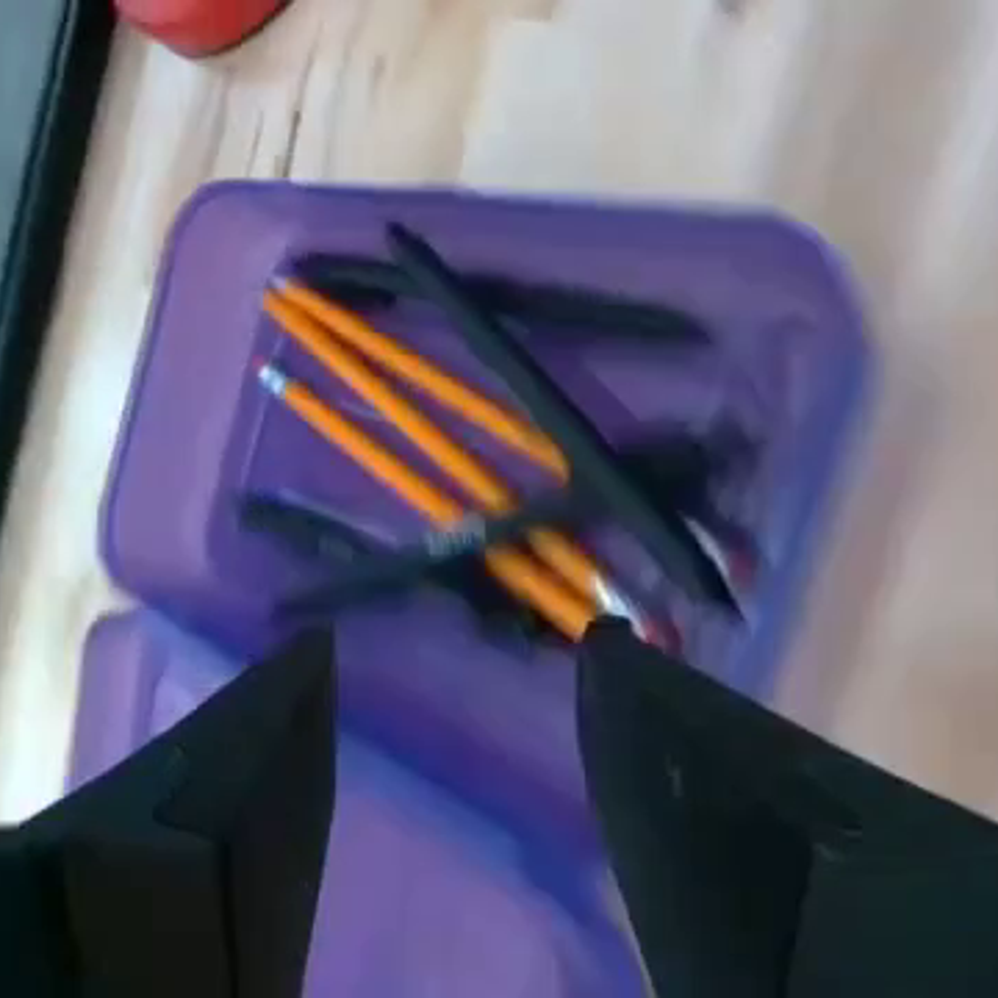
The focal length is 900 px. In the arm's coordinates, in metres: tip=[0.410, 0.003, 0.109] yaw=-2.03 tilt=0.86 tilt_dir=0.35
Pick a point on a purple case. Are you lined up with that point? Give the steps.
Purple case: pixel (458, 702)
Spot straight below the gripper: (762, 674)
Error right in the image ≈ -0.080 m
Error up in the image ≈ -0.006 m
Image right, in the arm's axes = (cos(yaw), sin(yaw)) = (cos(-2.03), sin(-2.03)) = (-0.443, -0.896)
Image up, in the arm's axes = (-sin(yaw), cos(yaw)) = (0.896, -0.443)
Move = error right × image right + error up × image up = -0.080 × (-0.443, -0.896) + (-0.006) × (0.896, -0.443) = (0.030, 0.074) m
Target = tip + move = (0.410, 0.003) + (0.030, 0.074) = (0.440, 0.077) m
Length of the move = √(0.030² + 0.074²) = 0.080 m
Lined up (within 0.02 m)? 0.080 ≥ 0.02, so no
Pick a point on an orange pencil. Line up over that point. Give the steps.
Orange pencil: pixel (536, 586)
Spot straight below the gripper: (762, 674)
Error right in the image ≈ -0.051 m
Error up in the image ≈ 0.023 m
Image right, in the arm's axes = (cos(yaw), sin(yaw)) = (cos(-2.03), sin(-2.03)) = (-0.443, -0.896)
Image up, in the arm's axes = (-sin(yaw), cos(yaw)) = (0.896, -0.443)
Move = error right × image right + error up × image up = -0.051 × (-0.443, -0.896) + 0.023 × (0.896, -0.443) = (0.043, 0.036) m
Target = tip + move = (0.410, 0.003) + (0.043, 0.036) = (0.453, 0.039) m
Length of the move = √(0.043² + 0.036²) = 0.056 m
Lined up already (within 0.02 m)? 0.056 ≥ 0.02, so no
